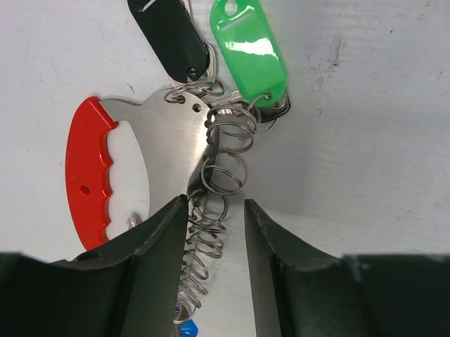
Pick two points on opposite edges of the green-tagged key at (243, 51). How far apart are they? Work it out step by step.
True span ≈ 2.2 cm
Edge pixels: (225, 59), (274, 40)
Apparent span = √((274 − 225)² + (59 − 40)²) = 53 px
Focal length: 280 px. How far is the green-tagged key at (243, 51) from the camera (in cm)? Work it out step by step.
Distance from the camera = focal length × true span / apparent span = 280 × 2.2 / 53 = 11.6 cm
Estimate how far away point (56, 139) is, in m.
0.16
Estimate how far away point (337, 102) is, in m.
0.12
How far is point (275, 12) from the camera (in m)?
0.11
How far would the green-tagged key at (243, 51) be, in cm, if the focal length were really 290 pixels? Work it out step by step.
Distance from the camera = focal length × true span / apparent span = 290 × 2.2 / 53 = 12.0 cm
